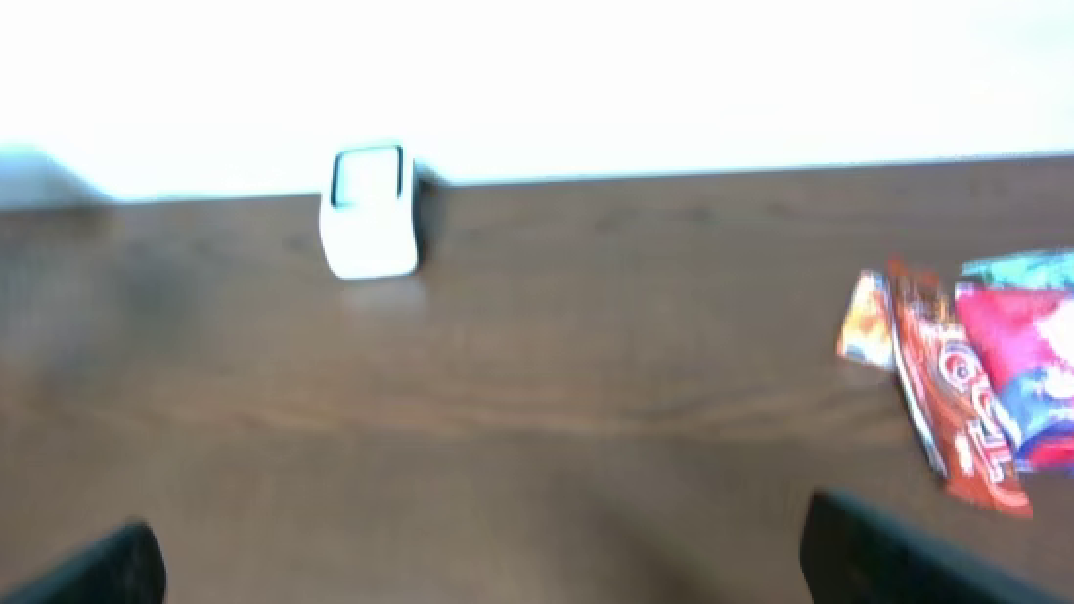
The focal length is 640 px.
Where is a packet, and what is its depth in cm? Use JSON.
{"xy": [945, 382], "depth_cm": 41.3}
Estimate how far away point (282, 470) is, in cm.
48.0
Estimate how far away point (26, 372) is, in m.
0.605
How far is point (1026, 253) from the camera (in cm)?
52.7
